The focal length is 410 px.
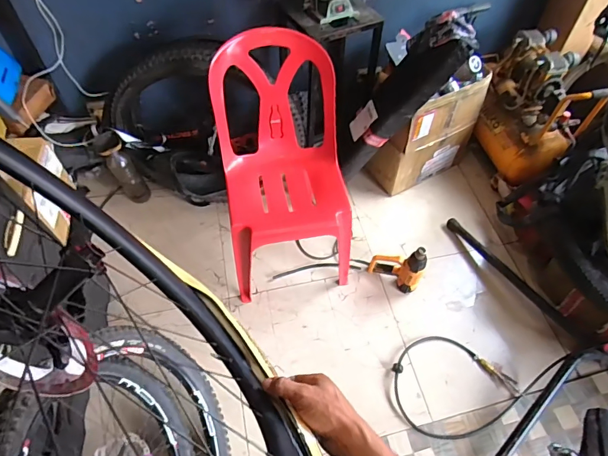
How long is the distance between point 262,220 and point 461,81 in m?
1.143

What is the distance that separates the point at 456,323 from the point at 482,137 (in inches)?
37.35

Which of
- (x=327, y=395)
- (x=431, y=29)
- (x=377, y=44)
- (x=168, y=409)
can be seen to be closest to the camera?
(x=327, y=395)

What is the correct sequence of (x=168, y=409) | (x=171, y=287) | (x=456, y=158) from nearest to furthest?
(x=171, y=287) → (x=168, y=409) → (x=456, y=158)

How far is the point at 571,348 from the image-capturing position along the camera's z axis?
1524 millimetres

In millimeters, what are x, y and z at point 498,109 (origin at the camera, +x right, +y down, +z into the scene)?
(928, -563, 1898)

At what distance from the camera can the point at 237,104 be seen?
1846 mm

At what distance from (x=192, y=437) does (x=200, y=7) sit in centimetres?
142.2

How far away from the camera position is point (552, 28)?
5.714ft

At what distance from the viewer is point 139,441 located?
3.535 ft

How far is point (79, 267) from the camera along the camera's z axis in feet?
1.196

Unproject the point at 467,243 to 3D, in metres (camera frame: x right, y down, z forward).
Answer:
(0.728, 0.067, 1.785)

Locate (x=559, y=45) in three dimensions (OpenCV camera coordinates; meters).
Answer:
(1.125, -0.802, 1.733)

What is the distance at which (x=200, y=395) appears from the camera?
1.277 m

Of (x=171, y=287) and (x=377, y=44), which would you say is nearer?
(x=171, y=287)

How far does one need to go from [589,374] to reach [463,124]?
44.06 inches

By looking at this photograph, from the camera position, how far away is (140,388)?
1193 millimetres

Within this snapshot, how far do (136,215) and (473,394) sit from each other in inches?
59.81

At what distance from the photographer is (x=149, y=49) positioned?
1.598 meters

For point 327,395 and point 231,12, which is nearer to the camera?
point 327,395

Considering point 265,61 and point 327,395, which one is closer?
point 327,395

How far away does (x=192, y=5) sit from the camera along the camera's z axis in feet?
4.912

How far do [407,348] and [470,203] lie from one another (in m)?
0.841
